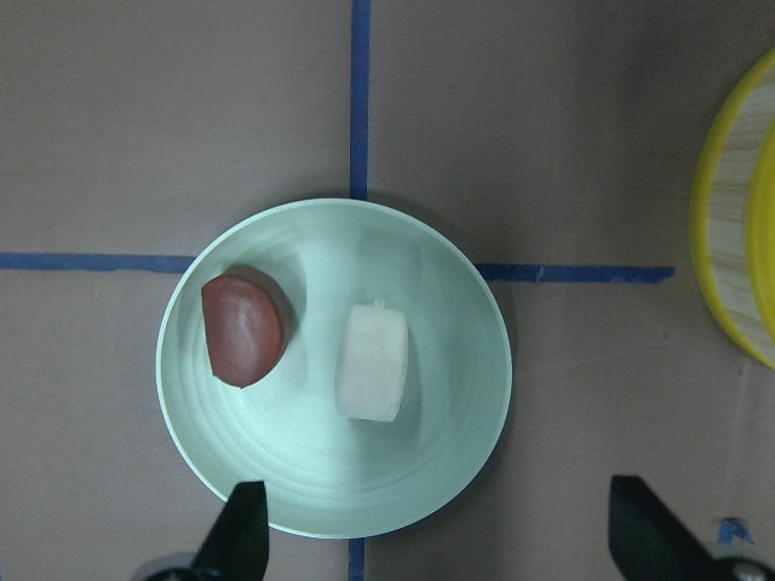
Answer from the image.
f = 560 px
What lateral correction lines the TCP up with the glossy reddish-brown rounded bun in mm? 88 mm to the left
remaining fingertip advance to the pale green round plate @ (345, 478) in mm? 181 mm
Homework: in the wrist camera image, how far above or below the gripper axis is the glossy reddish-brown rounded bun in mm? 30 mm up
Measured only along the gripper's pointing direction, how far away from the fingertips is the glossy reddish-brown rounded bun in mm? 138 mm
Say whether the arm needs to shift left or right to align with the pale green round plate. Left
